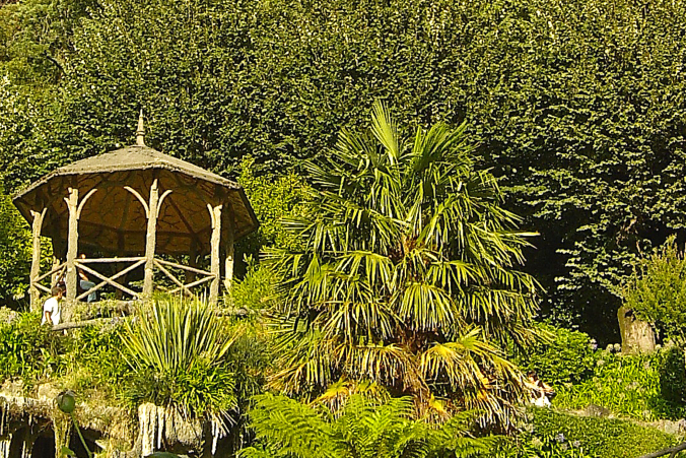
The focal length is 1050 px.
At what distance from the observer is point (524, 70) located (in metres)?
22.2

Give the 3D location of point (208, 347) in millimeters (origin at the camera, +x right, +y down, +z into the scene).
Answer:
(-1799, 1587, 14024)

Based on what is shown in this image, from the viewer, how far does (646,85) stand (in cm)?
2098

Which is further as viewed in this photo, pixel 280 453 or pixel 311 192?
pixel 311 192

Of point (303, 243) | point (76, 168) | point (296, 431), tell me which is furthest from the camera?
point (76, 168)

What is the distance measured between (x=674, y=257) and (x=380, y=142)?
6396 millimetres

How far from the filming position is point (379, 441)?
10.3 metres

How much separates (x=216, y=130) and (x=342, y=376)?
11.4m

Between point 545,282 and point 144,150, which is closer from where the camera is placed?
point 144,150

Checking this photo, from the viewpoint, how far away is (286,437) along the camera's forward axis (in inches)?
422

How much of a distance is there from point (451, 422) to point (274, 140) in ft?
43.4

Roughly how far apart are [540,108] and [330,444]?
42.8ft

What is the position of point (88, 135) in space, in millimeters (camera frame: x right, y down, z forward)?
(-5653, -2077, 23084)

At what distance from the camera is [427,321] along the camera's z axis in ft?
41.4

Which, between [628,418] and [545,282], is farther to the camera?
[545,282]

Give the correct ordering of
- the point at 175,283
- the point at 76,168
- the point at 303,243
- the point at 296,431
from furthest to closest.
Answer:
the point at 175,283 > the point at 76,168 > the point at 303,243 > the point at 296,431

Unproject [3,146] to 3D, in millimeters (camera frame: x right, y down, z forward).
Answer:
(-7954, -1926, 24195)

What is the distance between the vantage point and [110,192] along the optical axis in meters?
19.8

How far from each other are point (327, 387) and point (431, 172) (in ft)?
10.00

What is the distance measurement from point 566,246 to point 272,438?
12.9 m

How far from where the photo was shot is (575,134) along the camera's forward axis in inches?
827

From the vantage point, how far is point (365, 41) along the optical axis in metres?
22.5

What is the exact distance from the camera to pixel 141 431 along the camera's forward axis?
13.4 m
